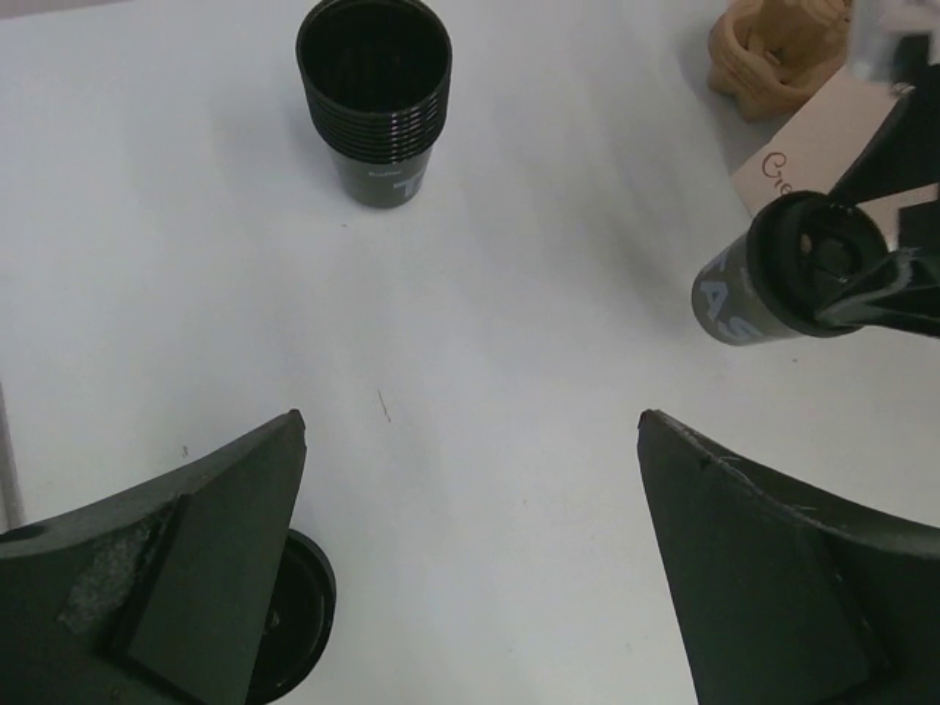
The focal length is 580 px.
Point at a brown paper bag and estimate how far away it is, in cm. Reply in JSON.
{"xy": [814, 147], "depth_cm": 41.9}
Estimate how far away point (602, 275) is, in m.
0.47
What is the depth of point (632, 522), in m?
0.42
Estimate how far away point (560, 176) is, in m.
0.48
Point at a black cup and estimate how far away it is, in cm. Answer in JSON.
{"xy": [373, 58], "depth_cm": 36.9}
